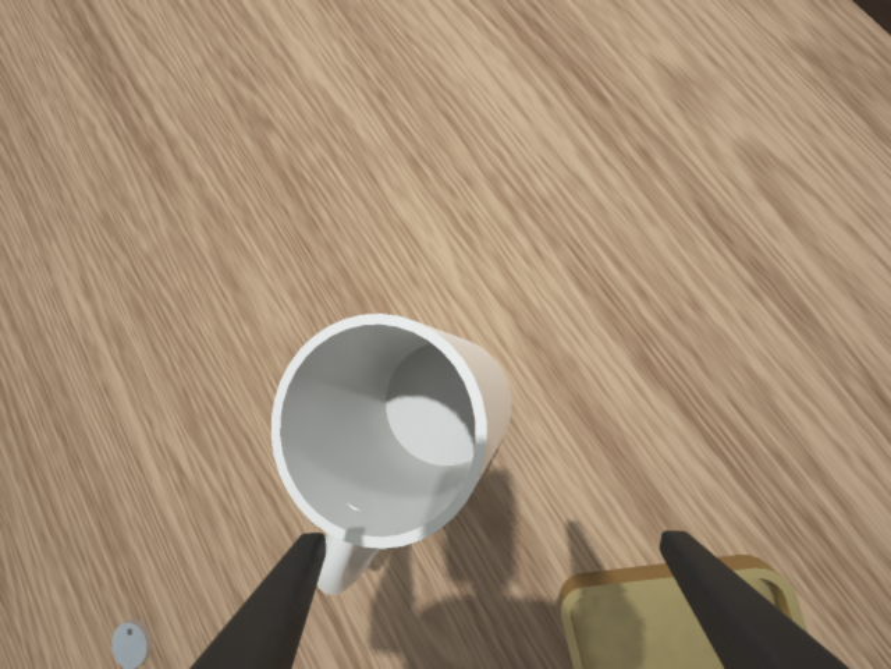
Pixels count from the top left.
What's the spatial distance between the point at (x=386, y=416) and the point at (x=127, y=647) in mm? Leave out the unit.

201

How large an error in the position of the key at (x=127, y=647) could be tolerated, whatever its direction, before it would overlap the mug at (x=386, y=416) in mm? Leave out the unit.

161

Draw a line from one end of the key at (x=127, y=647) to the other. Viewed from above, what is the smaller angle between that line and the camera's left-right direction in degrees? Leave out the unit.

75

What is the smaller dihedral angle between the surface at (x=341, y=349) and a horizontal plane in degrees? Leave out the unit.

90

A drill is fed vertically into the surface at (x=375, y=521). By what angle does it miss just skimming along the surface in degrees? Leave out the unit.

0

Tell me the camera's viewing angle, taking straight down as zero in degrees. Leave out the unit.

14

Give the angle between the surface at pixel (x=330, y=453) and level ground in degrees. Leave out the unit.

90

